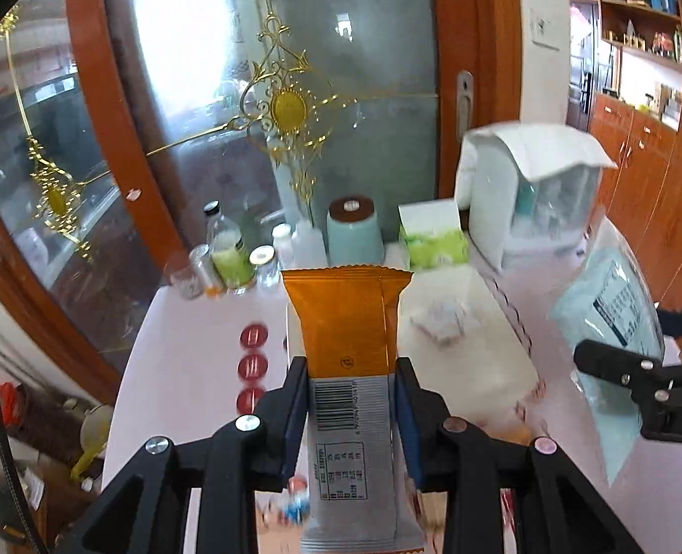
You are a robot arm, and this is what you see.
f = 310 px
Input: What's the range from the camera to the point at [382, 298]? A rough figure will do.
Output: 11 centimetres
Input: What's the distance from my viewpoint to the point at [270, 47]? A rough figure will do.
Output: 41 centimetres
Input: Could you estimate how far the point at [339, 321] is from the camera? A rough figure will do.
Output: 11 centimetres
Input: How far from the point at [236, 217] is the point at [355, 111]? A rough figure will do.
Output: 33 centimetres
